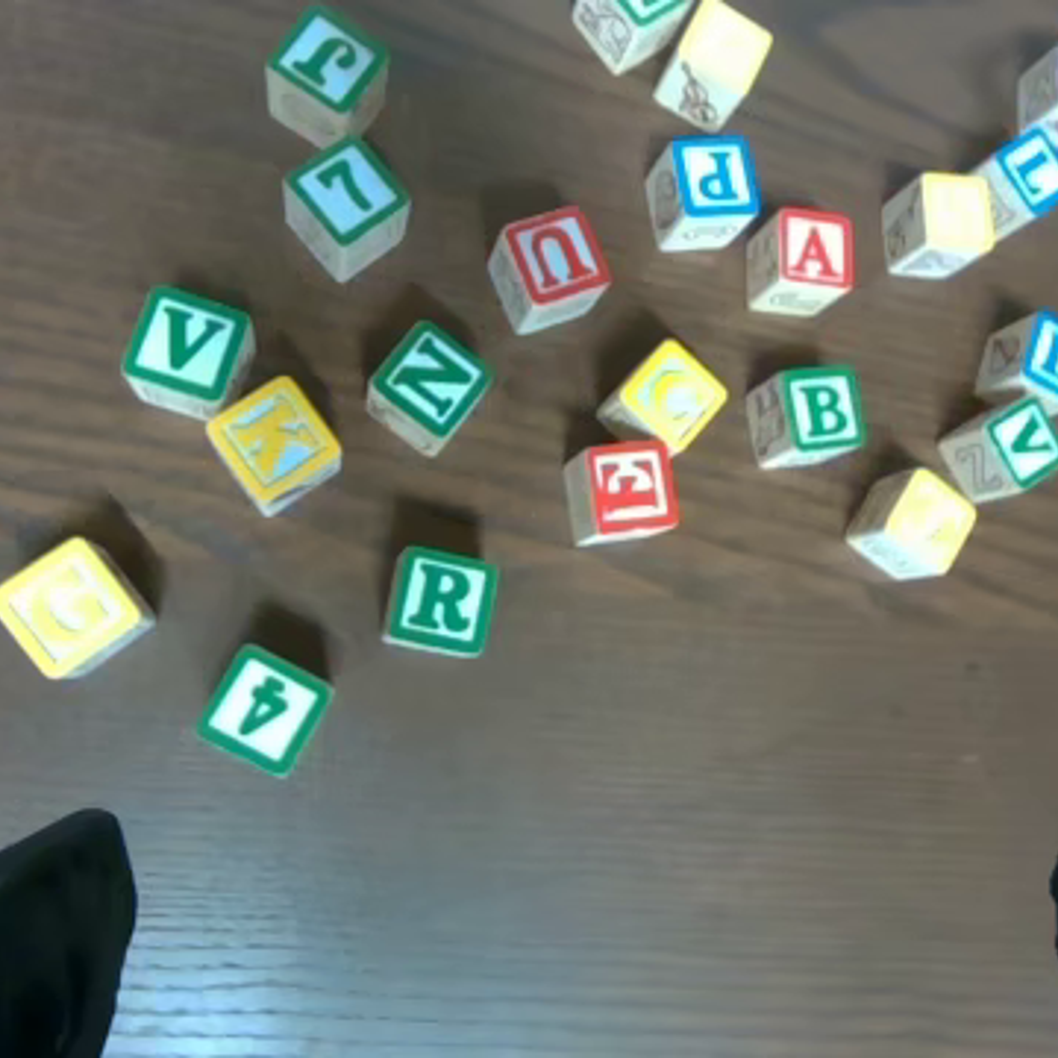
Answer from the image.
Input: If the hand sits mid-frame, which side of it, right or left, has more room to spare because of the yellow block at (72, 612)?
Output: right
Input: To drop the yellow block at (72, 612) out of the shot soonest, which way should the camera pan, right or left?
Output: right
Input: A vertical line starts at the photo's centre and slides sideways. To reach a side edge without ever crossing the green-framed cube at (189, 348), which way should it slide, left or right?
Output: right
Input: Cutting the print down the middle and keeping only the left piece, would you still have most of the green-framed cube at (189, 348)?
Output: yes
Input: If the robot must leave behind whichever item appears nearer the top of the photo, which of the green-framed cube at (189, 348) or the yellow block at (72, 612) does it take?
Output: the yellow block
Input: To push the green cube at (445, 589) toward the yellow-topped cube at (668, 401), which side of the green cube at (445, 589) does my hand go on, left or right, from the camera's view?
Output: left
